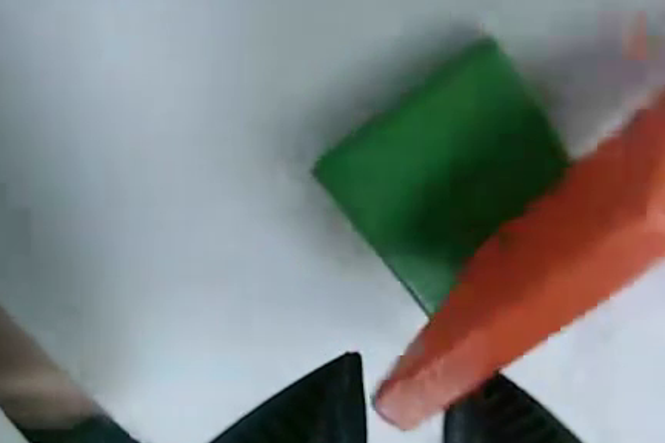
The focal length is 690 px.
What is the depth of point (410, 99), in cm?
11.9
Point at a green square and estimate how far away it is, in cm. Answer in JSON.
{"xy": [450, 163], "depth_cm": 12.1}
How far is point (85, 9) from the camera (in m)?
0.12
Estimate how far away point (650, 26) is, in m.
0.11
